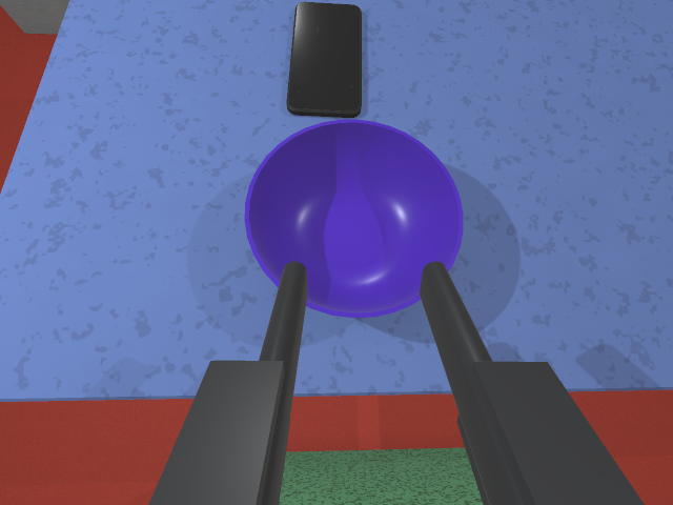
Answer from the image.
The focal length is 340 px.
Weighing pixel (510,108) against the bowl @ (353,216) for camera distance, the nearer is the bowl @ (353,216).
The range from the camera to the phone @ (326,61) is 0.326 m.
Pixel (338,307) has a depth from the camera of 0.220 m.
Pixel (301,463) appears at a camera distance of 0.850 m.
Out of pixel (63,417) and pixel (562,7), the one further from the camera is pixel (63,417).
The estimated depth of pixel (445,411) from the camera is 1.027 m.
